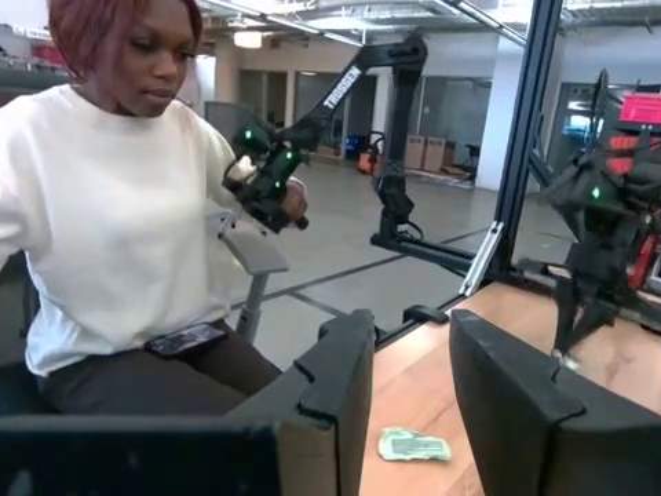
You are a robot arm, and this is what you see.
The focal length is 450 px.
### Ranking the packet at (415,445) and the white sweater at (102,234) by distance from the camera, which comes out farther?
the white sweater

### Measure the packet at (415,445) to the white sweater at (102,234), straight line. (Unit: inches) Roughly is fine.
about 19 in

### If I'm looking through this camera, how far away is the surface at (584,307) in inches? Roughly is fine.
about 19 in

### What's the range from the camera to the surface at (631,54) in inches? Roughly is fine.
about 164 in

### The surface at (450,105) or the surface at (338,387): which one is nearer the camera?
the surface at (338,387)

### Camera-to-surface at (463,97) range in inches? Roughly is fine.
about 190 in

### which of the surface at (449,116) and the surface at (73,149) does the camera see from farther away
the surface at (449,116)

